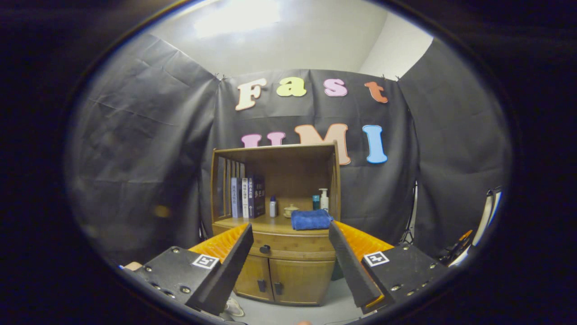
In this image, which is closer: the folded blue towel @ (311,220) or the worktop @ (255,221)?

folded blue towel

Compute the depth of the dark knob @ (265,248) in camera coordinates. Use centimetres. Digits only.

45.4

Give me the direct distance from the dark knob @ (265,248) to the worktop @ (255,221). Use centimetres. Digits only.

22.0

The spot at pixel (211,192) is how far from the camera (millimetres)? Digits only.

582

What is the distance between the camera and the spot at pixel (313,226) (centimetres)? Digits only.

52.0

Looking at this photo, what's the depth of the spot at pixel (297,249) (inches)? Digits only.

18.5

